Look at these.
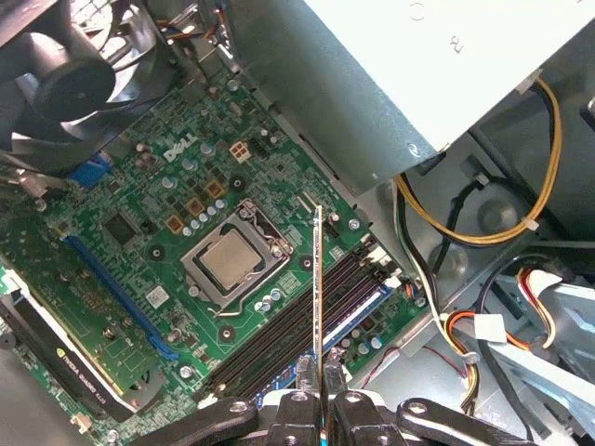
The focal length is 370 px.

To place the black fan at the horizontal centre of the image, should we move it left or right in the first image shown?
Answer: right
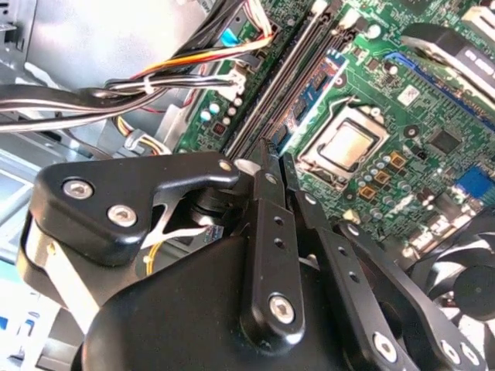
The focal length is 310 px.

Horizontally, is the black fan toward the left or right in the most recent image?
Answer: right
